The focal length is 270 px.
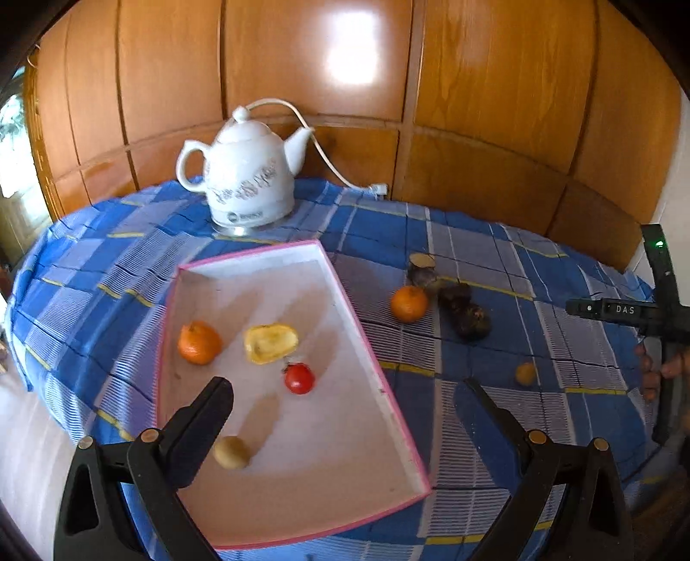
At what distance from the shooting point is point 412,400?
0.724ft

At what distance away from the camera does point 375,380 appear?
0.21m

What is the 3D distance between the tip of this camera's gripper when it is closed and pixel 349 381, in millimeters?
105

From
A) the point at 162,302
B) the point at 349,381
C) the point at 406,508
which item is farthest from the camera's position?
the point at 162,302

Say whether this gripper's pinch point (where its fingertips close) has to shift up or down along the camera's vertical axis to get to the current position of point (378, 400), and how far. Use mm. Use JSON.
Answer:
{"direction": "down", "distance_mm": 48}

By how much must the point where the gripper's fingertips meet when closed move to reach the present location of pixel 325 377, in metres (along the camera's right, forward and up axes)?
(-0.016, 0.100, -0.033)

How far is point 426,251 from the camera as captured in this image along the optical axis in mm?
388

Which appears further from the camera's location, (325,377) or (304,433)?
(325,377)

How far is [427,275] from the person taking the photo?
302 mm

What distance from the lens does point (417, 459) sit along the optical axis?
0.509 ft

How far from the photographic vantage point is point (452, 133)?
1.322ft

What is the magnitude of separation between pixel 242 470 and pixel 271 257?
0.24 meters

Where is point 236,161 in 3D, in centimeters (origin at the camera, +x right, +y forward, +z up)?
(-15.4, 32.1, 20.2)

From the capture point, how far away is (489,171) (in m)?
0.43

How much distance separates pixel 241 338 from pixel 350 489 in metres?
0.17

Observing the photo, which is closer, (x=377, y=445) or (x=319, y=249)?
(x=377, y=445)

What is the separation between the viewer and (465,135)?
39.9cm

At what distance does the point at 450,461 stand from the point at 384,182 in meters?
0.50

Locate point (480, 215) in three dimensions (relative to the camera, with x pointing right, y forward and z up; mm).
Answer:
(301, 508, 189)

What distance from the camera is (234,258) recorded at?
12.14 inches

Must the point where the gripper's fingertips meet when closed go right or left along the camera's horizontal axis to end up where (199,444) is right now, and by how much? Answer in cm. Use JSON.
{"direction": "left", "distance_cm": 4.8}

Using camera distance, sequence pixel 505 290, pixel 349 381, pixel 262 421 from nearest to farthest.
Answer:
pixel 262 421, pixel 349 381, pixel 505 290

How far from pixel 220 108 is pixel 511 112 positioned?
603mm

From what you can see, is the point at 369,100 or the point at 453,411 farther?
the point at 369,100

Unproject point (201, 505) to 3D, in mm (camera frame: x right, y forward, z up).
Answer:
(-110, 137, -159)

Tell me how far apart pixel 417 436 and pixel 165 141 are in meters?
0.80

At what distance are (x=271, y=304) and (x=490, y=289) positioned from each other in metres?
0.29
